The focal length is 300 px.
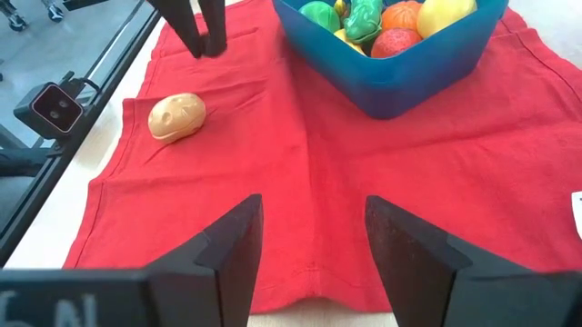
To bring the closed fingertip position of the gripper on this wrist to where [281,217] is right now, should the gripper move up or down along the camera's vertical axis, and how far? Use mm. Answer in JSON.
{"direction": "down", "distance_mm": 21}

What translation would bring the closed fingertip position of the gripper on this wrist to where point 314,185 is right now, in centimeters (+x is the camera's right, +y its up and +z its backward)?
(0.8, 0.1, -11.1)

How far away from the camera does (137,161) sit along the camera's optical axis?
29.0 centimetres

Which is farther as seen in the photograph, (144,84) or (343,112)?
(144,84)

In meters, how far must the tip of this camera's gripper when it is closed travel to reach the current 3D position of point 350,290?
0.085

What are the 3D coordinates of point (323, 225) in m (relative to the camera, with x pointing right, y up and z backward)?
(0.023, -0.043, -0.199)

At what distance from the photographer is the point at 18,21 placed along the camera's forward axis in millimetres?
3280

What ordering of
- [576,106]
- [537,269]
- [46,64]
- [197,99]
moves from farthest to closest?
[46,64], [197,99], [576,106], [537,269]

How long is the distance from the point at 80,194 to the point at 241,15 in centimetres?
31.8

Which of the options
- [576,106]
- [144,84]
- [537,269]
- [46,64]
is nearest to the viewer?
[537,269]

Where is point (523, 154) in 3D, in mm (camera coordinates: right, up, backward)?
(157, 5, -195)

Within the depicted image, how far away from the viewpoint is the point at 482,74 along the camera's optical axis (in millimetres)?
245

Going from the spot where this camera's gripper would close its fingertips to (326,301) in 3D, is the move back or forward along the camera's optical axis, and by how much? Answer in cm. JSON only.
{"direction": "forward", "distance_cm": 6.3}

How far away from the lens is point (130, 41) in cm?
47.7

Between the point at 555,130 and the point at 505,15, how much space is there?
0.503 ft

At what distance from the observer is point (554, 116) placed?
0.206m

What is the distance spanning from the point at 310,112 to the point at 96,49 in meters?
3.095

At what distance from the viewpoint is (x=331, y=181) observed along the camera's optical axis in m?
0.220

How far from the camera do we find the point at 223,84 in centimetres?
33.3

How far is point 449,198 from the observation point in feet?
0.620

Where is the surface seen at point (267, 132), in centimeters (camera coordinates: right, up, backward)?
(-2.0, 2.8, -26.9)

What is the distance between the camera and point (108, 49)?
8.481 feet

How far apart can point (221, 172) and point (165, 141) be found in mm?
76

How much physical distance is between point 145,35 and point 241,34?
197 millimetres

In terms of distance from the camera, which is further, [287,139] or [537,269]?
[287,139]

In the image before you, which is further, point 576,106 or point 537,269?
point 576,106

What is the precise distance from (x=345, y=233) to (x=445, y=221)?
0.203 ft
